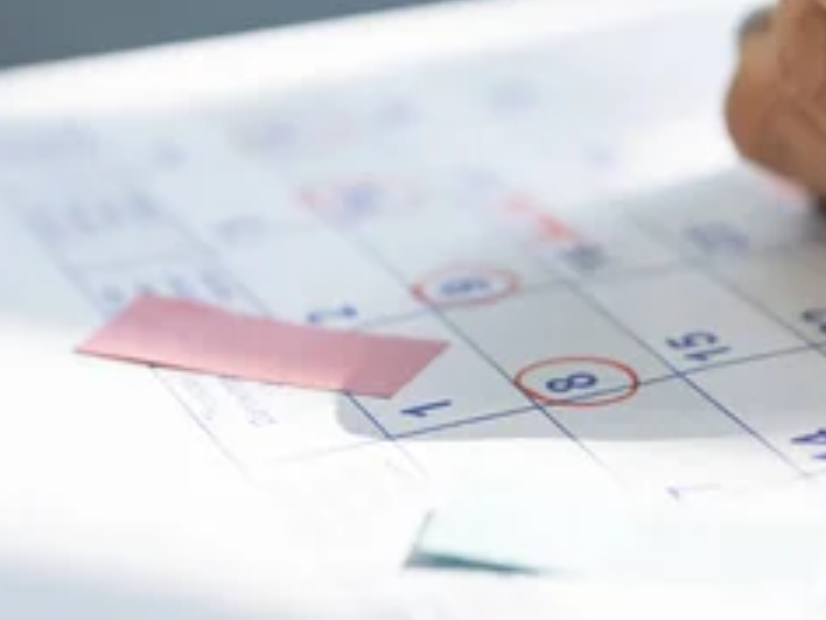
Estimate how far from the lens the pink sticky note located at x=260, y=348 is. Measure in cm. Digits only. 49.6
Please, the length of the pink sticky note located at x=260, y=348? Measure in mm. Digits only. 46
